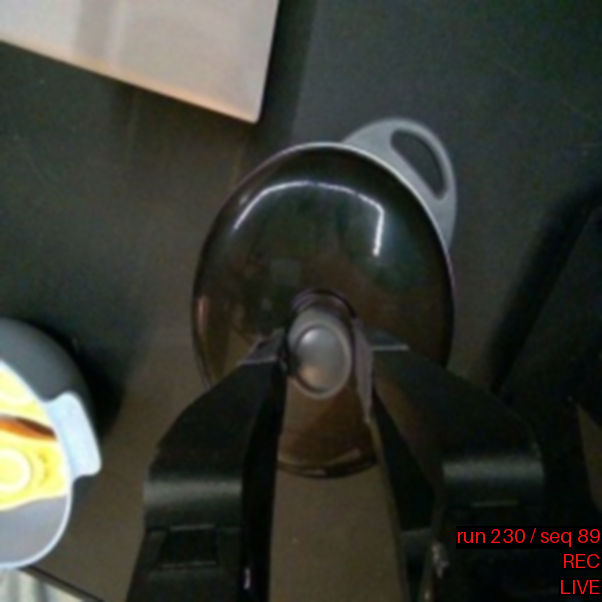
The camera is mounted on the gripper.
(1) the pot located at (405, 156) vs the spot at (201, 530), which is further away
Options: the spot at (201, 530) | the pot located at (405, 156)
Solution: the pot located at (405, 156)
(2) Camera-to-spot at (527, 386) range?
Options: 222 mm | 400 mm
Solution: 222 mm
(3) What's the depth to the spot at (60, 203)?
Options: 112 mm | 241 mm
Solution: 241 mm
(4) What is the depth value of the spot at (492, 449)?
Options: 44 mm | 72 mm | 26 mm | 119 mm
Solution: 72 mm
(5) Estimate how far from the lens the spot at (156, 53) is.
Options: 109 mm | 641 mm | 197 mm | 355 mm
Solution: 197 mm
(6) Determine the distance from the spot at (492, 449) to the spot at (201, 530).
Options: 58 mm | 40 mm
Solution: 58 mm
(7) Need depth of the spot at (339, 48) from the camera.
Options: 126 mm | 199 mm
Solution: 199 mm
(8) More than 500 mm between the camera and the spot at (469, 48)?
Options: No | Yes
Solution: No
